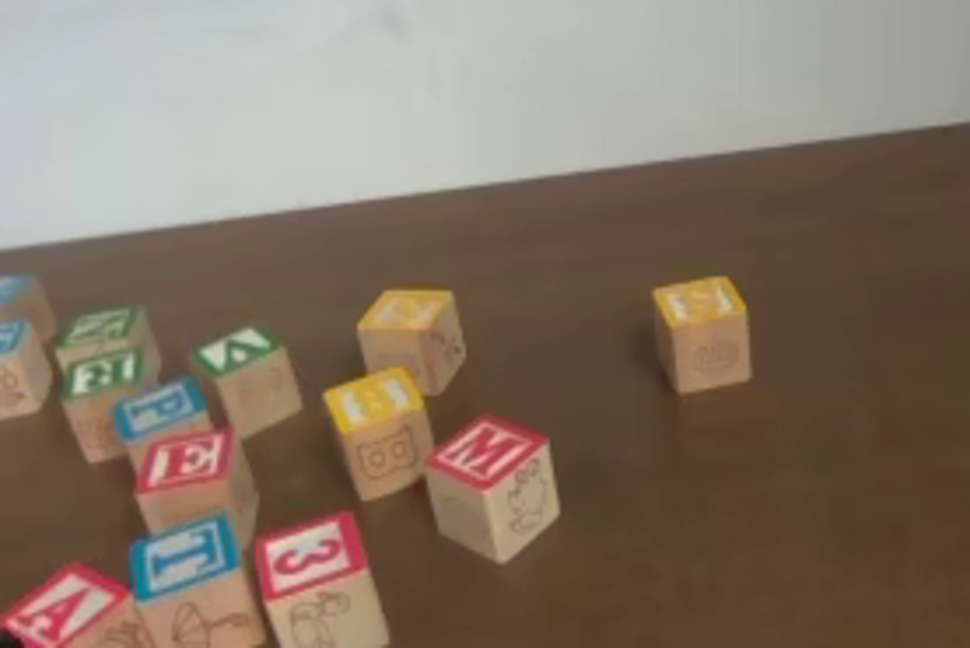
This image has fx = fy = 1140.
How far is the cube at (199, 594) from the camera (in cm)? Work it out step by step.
Actual size ≈ 3.0 cm
Opposite edges: (140, 614), (243, 580)
Size in the image = √((243 − 140)² + (614 − 580)²) = 108 px
Distance = focal length × actual size ÷ size in the image = 1140 × 3.0 ÷ 108 = 31.7 cm
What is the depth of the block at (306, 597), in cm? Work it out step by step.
Actual size ≈ 3.0 cm
Opposite edges: (266, 610), (370, 578)
Size in the image = √((370 − 266)² + (610 − 578)²) = 109 px
Distance = focal length × actual size ÷ size in the image = 1140 × 3.0 ÷ 109 = 31.4 cm
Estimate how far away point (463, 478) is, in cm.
35.7
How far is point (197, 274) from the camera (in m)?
0.580
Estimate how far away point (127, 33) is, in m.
0.583
